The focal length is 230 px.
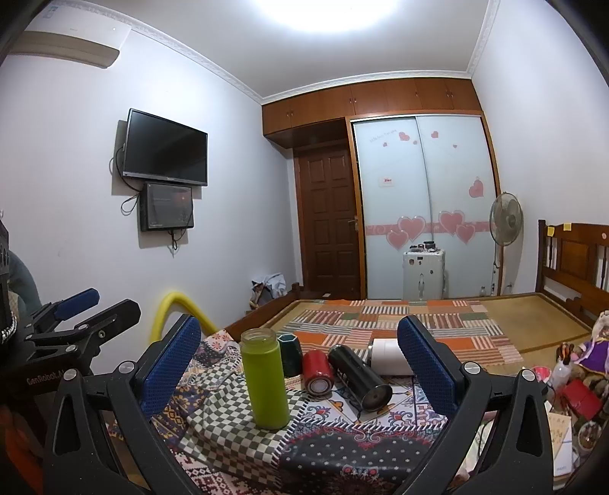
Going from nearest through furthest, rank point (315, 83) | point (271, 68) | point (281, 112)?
point (271, 68) < point (315, 83) < point (281, 112)

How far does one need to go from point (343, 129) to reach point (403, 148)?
2.557 feet

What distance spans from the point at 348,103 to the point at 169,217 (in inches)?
81.65

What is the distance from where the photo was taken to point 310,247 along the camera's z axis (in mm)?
3118

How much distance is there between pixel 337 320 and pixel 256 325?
17.47 inches

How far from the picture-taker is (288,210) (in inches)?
121.28

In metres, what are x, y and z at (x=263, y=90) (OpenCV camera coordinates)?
(-0.389, -1.848, 2.211)

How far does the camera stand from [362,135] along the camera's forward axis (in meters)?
2.143

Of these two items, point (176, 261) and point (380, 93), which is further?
point (380, 93)

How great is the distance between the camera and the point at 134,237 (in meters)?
1.106

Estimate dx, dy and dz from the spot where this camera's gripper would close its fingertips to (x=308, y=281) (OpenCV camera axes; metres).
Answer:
(0.147, 0.362, 3.063)

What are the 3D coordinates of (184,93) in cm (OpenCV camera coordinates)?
(-87.1, -122.4, 135.0)

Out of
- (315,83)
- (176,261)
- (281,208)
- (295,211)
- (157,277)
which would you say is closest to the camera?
(157,277)

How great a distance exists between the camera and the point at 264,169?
2.522m

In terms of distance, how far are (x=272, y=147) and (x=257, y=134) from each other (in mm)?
353

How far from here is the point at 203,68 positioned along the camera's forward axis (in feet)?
4.862

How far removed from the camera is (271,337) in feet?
1.069

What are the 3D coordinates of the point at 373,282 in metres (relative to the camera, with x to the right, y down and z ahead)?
(0.777, 0.308, 2.288)

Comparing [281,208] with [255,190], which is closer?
[255,190]

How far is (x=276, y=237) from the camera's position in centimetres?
274.9

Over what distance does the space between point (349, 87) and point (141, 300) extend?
2.704 meters

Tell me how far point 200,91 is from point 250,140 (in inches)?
32.60

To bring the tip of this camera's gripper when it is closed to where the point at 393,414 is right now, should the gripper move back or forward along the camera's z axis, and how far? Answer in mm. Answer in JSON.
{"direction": "forward", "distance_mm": 183}

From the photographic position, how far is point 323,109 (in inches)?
87.07

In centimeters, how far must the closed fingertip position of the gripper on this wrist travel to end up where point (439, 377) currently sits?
8.1

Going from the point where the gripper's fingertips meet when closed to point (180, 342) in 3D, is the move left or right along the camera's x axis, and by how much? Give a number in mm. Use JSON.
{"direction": "left", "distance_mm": 55}

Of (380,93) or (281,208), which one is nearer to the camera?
(380,93)
